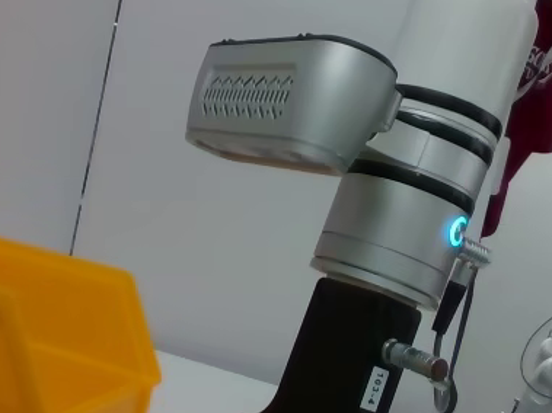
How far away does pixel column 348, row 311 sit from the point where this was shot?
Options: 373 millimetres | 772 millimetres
373 millimetres
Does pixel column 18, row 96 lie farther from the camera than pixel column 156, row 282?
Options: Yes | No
No
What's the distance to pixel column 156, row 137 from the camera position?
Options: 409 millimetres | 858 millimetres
858 millimetres
